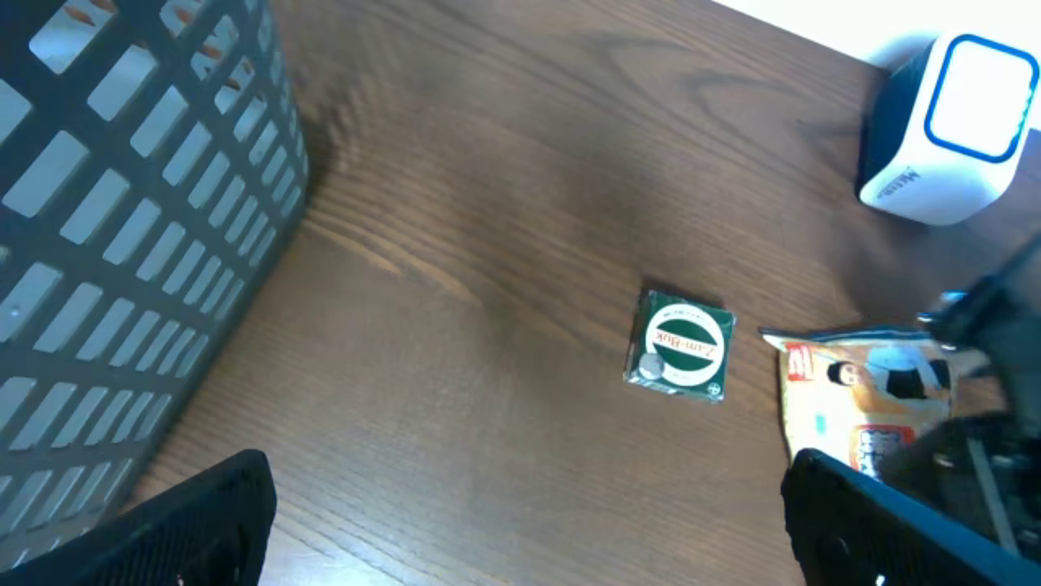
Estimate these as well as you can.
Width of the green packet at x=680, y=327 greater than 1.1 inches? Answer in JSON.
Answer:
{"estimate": true}
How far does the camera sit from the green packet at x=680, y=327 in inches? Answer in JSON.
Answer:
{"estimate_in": 14.1}
